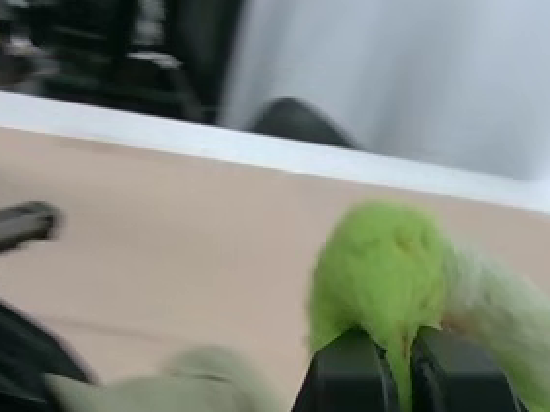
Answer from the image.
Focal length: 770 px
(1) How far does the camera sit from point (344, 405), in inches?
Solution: The depth is 3 inches.
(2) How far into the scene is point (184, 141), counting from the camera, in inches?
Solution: Its depth is about 32 inches.
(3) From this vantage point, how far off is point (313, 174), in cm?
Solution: It's 82 centimeters away.
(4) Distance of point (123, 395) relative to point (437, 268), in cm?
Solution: ~10 centimeters
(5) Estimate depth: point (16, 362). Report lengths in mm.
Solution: Estimated at 196 millimeters.
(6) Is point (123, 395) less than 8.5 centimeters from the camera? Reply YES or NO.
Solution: NO
